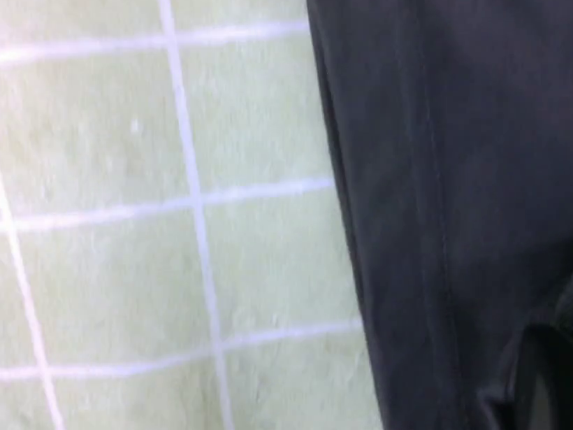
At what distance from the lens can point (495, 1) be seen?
0.148m

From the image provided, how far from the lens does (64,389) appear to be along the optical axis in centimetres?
17.6

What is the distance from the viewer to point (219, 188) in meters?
0.167

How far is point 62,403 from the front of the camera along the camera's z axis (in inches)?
6.96

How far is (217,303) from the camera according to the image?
0.172m

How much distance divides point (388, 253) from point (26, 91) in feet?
0.324

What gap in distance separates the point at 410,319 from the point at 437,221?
0.027 metres

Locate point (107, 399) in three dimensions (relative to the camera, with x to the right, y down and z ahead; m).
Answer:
(-0.048, 0.050, 0.176)

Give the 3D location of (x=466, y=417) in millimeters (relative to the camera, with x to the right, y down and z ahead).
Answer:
(48, 54, 166)

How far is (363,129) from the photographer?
157mm

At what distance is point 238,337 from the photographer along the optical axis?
0.572 ft

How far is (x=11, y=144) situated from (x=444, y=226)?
111mm

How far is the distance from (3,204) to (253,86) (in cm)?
7.0

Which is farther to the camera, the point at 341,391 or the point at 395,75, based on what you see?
the point at 341,391

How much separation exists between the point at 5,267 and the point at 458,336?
0.390ft

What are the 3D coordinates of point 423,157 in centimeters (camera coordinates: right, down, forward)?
(3.4, -1.4, 15.6)

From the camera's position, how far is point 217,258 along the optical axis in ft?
0.558

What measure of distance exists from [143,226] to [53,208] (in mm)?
23

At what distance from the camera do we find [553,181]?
0.154m
